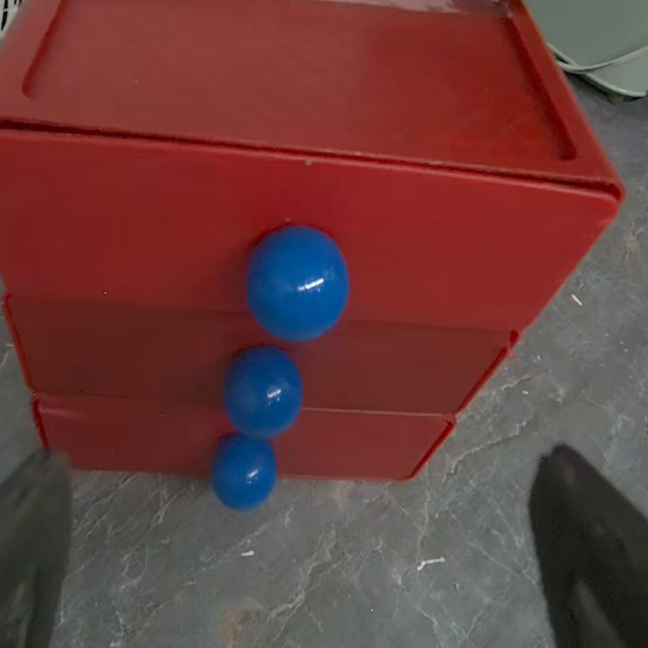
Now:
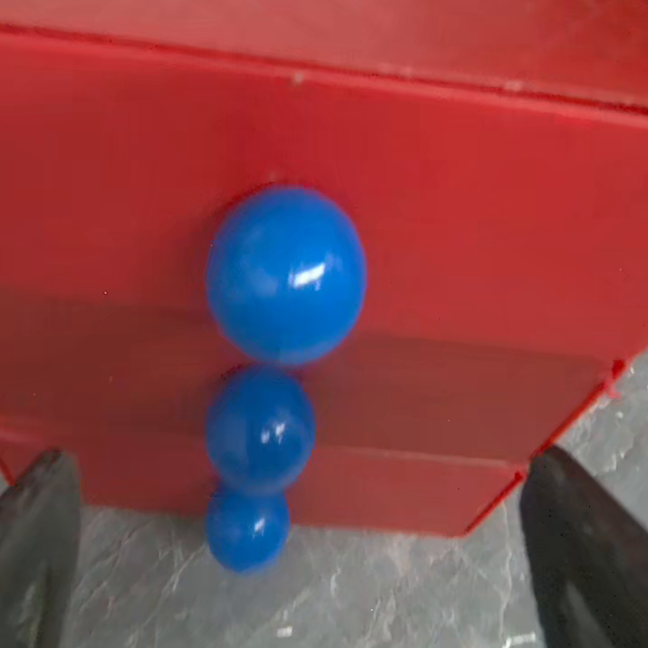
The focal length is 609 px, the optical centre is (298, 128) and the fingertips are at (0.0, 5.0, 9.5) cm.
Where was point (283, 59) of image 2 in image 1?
[298, 149]
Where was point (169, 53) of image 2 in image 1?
[226, 148]
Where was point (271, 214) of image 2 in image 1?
[288, 244]
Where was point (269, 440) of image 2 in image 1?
[272, 398]
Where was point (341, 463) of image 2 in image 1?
[314, 419]
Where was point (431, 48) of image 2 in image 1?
[384, 133]
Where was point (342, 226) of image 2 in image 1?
[333, 251]
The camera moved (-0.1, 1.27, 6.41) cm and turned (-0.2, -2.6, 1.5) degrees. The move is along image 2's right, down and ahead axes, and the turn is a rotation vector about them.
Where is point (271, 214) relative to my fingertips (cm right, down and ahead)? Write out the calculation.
Match in image 1: (288, 244)
Lens distortion: small, but non-square pixels can throw off triangulation
Depth by eye ≈ 10.9 cm
Right of the camera = (x - centre x) × depth / focal length = (271 - 298) × 10.9 / 609 = -0.5 cm
Down from the camera = (y - centre y) × depth / focal length = (214 - 128) × 10.9 / 609 = 1.5 cm
Offset = (right, down, depth) - fingertips = (-0.5, 1.5, 10.9) - (0.0, 5.0, 9.5) = (-0.5, -3.5, 1.4) cm
If I closed now, would that point be between the fingertips? no
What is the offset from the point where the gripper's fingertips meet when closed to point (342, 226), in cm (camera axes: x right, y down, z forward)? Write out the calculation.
Match in image 1: (333, 251)
Lens distortion: small, but non-square pixels can throw off triangulation
Depth by eye ≈ 11.3 cm
Right of the camera = (x - centre x) × depth / focal length = (342 - 298) × 11.3 / 609 = 0.8 cm
Down from the camera = (y - centre y) × depth / focal length = (226 - 128) × 11.3 / 609 = 1.8 cm
Offset = (right, down, depth) - fingertips = (0.8, 1.8, 11.3) - (0.0, 5.0, 9.5) = (0.8, -3.2, 1.8) cm
If I closed now, would that point be between the fingertips? no
